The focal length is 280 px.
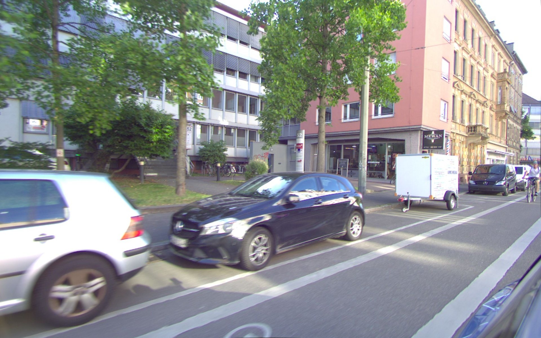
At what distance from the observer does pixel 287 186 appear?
486cm

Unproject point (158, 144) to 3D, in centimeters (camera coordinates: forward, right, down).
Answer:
(1407, -546, -102)

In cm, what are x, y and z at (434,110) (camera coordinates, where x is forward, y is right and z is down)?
(1962, 1175, -374)

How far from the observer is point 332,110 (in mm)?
24079

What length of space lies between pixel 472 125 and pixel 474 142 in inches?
90.5

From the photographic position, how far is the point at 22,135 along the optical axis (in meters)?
17.3

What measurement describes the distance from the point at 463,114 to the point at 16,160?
31122 mm

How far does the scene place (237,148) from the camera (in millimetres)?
27861

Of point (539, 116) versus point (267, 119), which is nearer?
point (267, 119)

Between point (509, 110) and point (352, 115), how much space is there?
22615 mm

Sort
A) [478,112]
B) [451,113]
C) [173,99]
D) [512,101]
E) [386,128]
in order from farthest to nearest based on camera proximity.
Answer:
1. [512,101]
2. [478,112]
3. [451,113]
4. [386,128]
5. [173,99]

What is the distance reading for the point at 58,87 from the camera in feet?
30.8

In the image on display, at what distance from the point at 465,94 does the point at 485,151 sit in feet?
31.6

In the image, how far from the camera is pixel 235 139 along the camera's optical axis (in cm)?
2753

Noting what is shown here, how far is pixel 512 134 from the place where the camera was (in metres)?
39.6

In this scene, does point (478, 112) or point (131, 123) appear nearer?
point (131, 123)

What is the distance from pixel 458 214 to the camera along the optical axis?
9201mm

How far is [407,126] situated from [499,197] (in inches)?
264

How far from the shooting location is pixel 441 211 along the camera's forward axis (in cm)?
1003

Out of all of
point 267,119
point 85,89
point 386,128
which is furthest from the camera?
point 386,128

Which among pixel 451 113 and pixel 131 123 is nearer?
pixel 131 123

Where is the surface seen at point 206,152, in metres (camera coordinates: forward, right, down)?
(22.81, -4.95, -1.04)

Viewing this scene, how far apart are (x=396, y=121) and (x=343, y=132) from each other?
451cm
